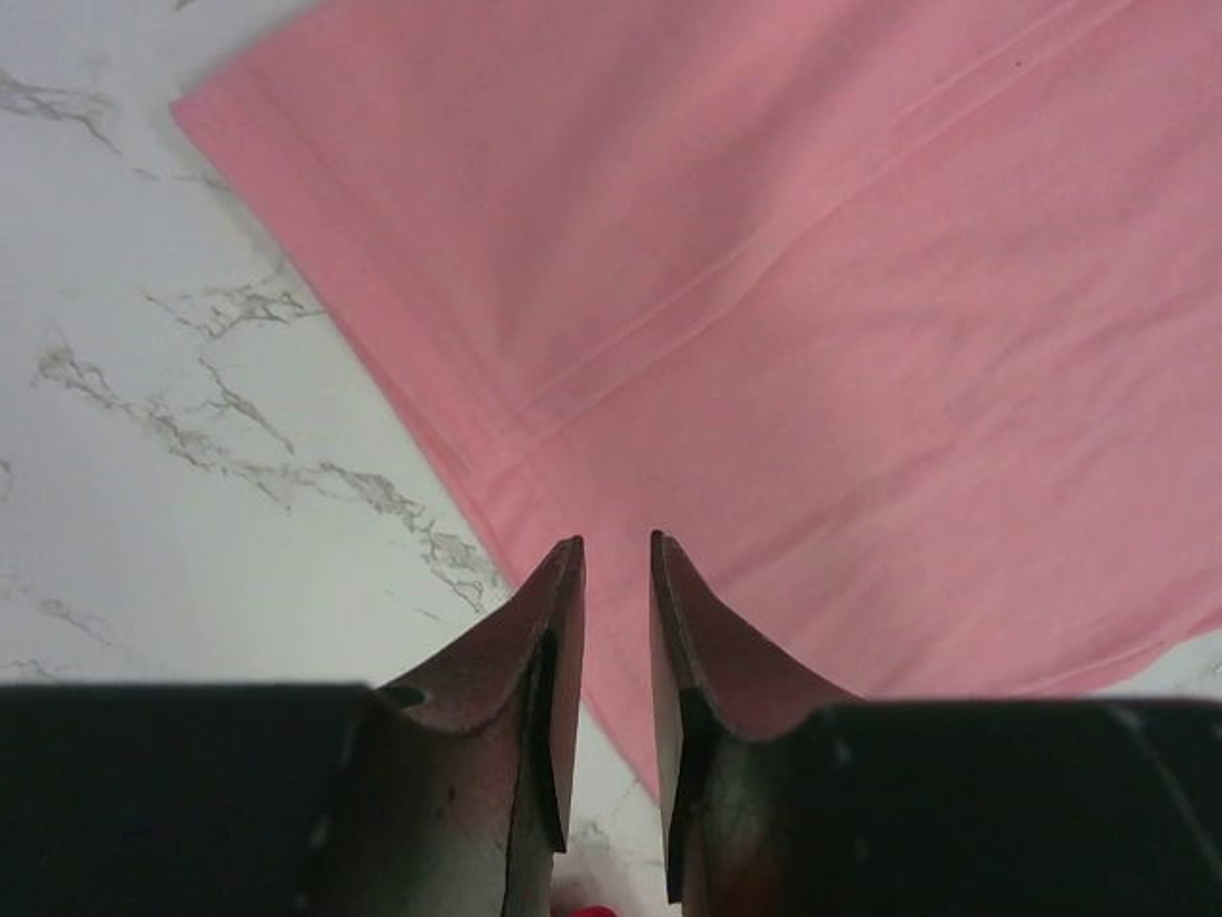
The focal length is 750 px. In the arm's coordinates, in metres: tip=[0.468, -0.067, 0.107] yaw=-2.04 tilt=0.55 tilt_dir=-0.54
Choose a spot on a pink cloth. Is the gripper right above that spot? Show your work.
Pink cloth: at (833, 291)
Going straight down, the gripper lands at: (605, 426)
Gap right in the picture ≈ 0.070 m
Gap up in the picture ≈ 0.041 m
Picture right, in the arm's axes = (cos(yaw), sin(yaw)) = (cos(-2.04), sin(-2.04)) = (-0.452, -0.892)
Picture up, in the arm's axes = (-sin(yaw), cos(yaw)) = (0.892, -0.452)
Move = gap right · picture right + gap up · picture up = 0.070 · (-0.452, -0.892) + 0.041 · (0.892, -0.452) = (0.005, -0.081) m
Target = tip + move = (0.468, -0.067) + (0.005, -0.081) = (0.473, -0.148) m
Distance to move = √(0.005² + (-0.081)²) = 0.081 m
Lined up (within 0.02 m)? 0.081 ≥ 0.02, so no
